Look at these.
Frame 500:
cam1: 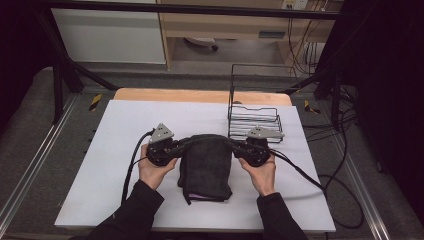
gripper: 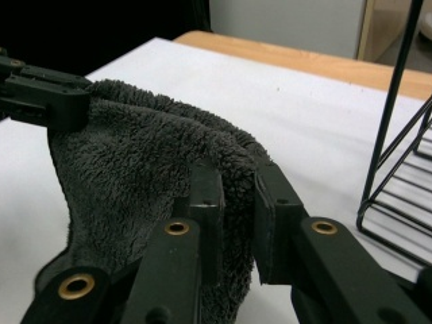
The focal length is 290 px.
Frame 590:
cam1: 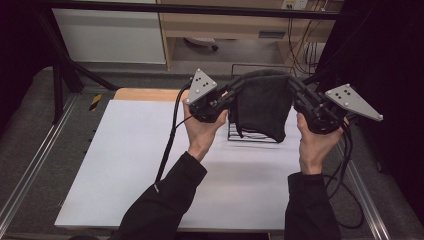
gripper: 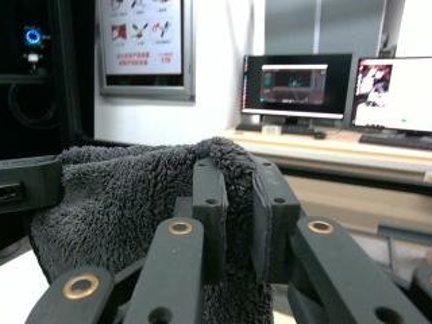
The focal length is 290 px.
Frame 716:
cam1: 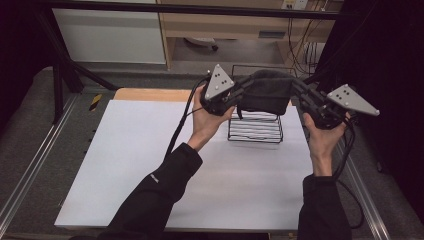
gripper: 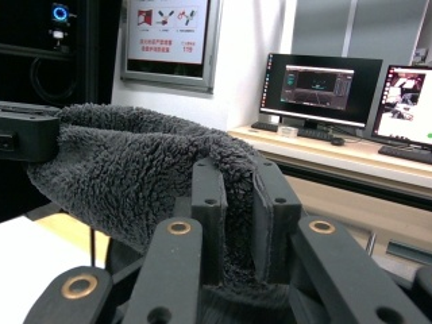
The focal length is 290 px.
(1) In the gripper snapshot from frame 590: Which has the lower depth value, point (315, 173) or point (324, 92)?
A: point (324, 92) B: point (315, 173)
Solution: B: point (315, 173)
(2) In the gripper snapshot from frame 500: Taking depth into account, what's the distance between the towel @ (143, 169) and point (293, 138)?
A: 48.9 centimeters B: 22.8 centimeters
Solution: B: 22.8 centimeters
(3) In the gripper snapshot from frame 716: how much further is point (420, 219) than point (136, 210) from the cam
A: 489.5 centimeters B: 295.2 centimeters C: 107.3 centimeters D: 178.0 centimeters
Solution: C: 107.3 centimeters
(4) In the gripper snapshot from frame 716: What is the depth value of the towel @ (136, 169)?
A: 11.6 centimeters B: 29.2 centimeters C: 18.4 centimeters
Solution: A: 11.6 centimeters
